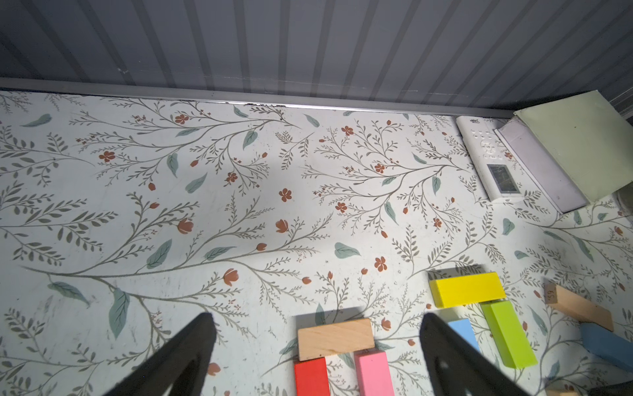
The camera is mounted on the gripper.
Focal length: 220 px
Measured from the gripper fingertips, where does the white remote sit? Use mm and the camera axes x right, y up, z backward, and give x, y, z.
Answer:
(284, 127, -275)
